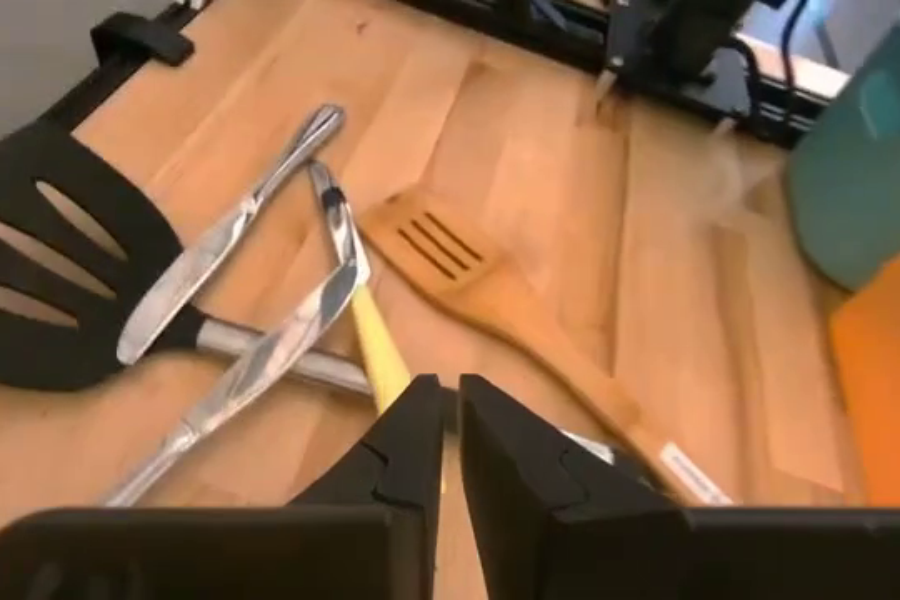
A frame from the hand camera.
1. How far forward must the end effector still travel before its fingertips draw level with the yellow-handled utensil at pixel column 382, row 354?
13.1 centimetres
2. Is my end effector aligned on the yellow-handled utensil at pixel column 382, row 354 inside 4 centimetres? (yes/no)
No
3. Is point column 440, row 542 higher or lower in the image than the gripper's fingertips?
Lower
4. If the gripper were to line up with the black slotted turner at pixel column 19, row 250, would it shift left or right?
Left
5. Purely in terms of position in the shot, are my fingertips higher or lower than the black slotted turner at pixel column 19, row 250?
Lower
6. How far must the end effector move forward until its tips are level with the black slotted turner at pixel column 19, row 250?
14.3 centimetres
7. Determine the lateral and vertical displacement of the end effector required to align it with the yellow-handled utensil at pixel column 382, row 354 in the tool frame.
Left: 2.1 centimetres, then down: 5.5 centimetres
